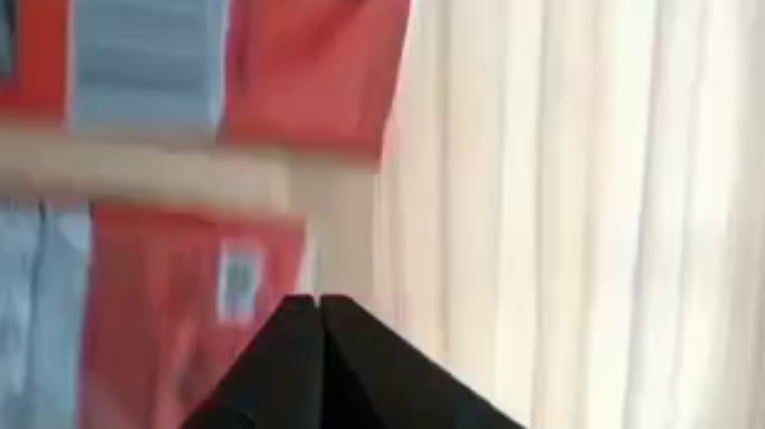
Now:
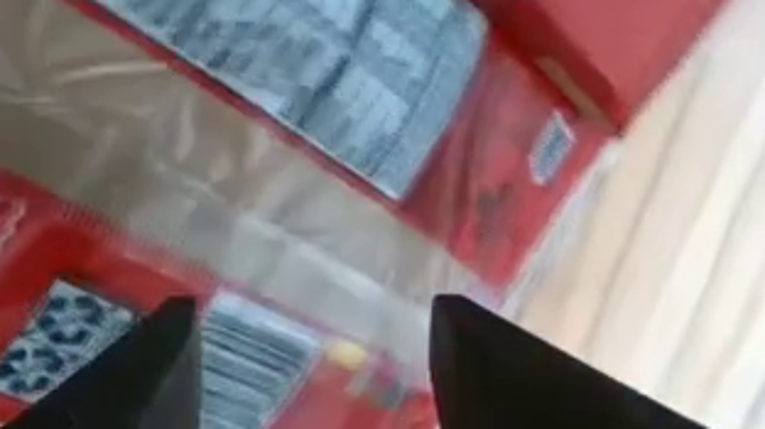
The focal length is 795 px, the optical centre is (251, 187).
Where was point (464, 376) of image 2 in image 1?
on the gripper
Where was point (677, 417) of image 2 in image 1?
on the gripper
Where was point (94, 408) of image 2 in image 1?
on the gripper
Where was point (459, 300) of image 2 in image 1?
on the gripper
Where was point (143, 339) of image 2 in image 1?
on the gripper
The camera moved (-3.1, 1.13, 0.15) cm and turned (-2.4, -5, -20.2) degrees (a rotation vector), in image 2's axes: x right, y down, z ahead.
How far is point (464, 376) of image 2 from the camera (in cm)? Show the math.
In image 1: it moves with the camera, so can't triangulate
Depth by eye ≈ 9.2 cm
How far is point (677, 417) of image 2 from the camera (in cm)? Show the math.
In image 1: it moves with the camera, so can't triangulate
Depth by eye ≈ 7.0 cm
